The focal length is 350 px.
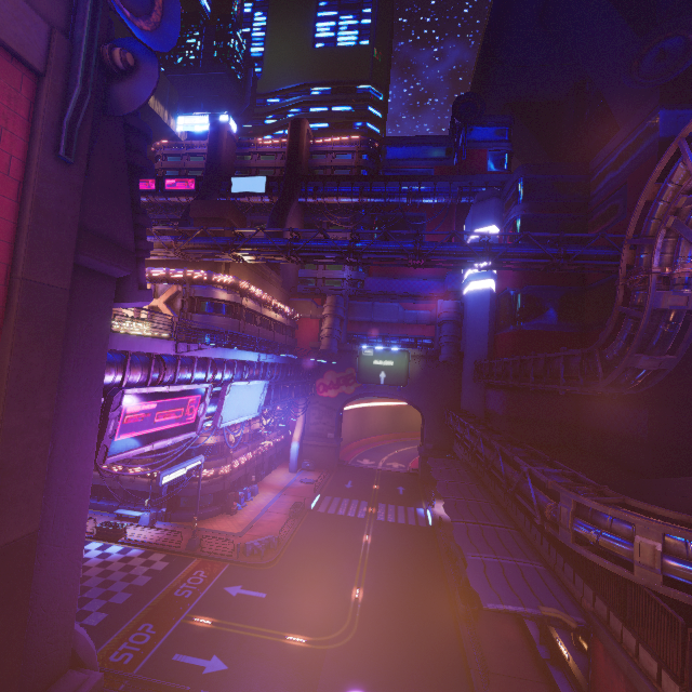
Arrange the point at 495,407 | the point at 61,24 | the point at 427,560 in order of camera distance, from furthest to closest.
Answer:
1. the point at 495,407
2. the point at 427,560
3. the point at 61,24

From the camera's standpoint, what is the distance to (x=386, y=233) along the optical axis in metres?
26.3

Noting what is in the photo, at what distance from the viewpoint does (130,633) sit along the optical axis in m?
18.9

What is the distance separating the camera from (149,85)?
34.2 feet

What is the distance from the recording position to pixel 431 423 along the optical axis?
49.7 metres

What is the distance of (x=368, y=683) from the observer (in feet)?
55.5

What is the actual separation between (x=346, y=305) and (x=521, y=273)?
23833 mm

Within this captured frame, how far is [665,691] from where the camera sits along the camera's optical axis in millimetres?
10414

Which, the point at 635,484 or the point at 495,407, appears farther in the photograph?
the point at 495,407

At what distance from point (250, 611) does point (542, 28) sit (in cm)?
8341

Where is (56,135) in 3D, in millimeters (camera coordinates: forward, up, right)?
(8672, 5271, -7249)

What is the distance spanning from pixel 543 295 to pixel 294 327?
112 feet

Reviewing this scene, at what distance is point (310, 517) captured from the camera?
3497 centimetres

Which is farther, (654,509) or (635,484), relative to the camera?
(635,484)

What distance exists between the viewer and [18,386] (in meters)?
8.19

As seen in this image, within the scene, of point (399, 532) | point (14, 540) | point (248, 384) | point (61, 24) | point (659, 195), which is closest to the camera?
point (14, 540)

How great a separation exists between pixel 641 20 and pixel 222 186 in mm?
64187

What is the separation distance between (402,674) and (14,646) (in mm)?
17085

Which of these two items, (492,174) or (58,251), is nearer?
(58,251)

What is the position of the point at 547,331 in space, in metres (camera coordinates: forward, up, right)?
(39.47, 1.67, 23.00)

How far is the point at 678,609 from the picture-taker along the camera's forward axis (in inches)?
585

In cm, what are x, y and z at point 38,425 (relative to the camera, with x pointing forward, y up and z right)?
(870, -200, -774)

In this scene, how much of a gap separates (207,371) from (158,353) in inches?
194
